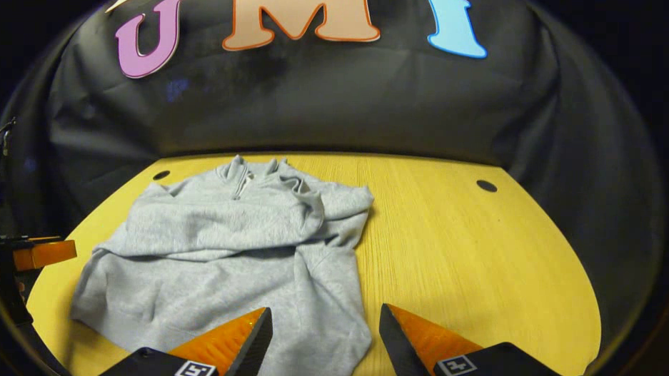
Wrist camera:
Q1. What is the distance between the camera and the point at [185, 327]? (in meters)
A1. around 0.161m

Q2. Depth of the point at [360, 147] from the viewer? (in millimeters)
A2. around 598mm

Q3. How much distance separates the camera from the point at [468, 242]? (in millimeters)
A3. around 299mm

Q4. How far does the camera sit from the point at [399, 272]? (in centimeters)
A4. around 25.4cm

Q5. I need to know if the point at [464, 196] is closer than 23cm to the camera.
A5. nope

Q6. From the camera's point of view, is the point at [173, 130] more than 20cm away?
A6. yep

